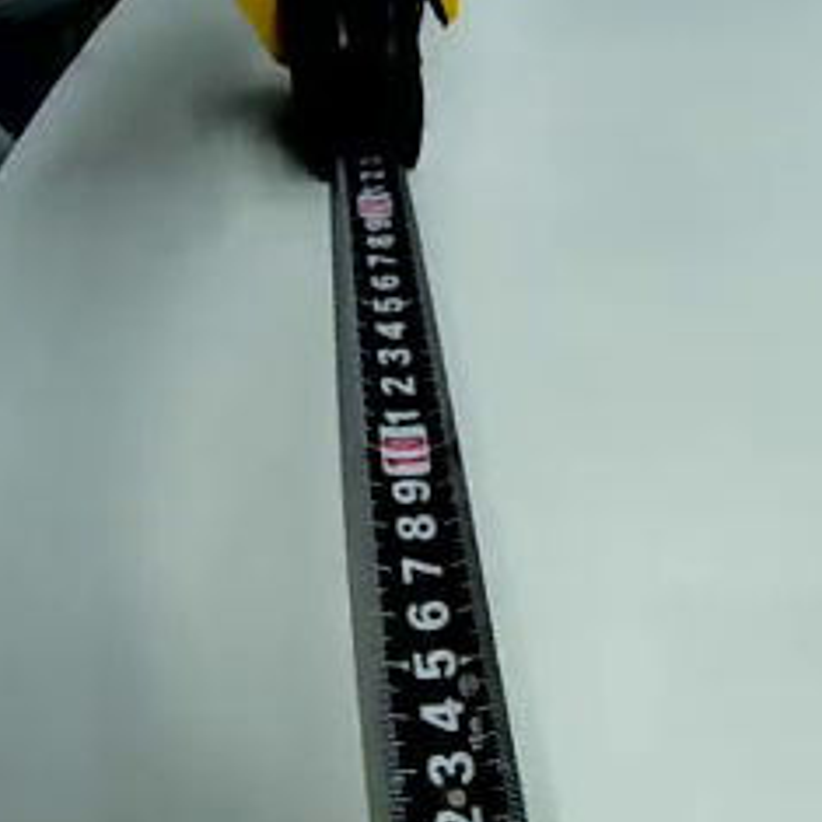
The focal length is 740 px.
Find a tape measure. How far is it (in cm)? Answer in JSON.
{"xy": [438, 725], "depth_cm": 12.9}
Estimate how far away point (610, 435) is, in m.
0.173
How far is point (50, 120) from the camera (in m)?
0.287
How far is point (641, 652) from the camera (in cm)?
14.5
